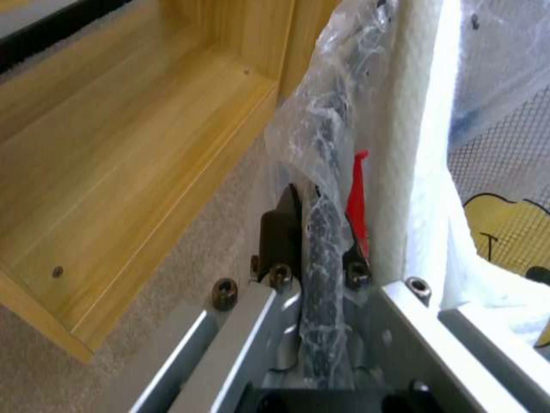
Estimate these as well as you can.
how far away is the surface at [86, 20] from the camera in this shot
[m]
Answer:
0.744 m
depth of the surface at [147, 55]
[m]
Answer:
0.617 m
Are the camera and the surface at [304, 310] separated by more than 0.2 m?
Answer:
no
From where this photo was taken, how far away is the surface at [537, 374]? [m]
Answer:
0.062 m
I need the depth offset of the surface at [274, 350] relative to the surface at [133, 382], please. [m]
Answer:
0.028 m
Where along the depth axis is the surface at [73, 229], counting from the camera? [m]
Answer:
0.422 m
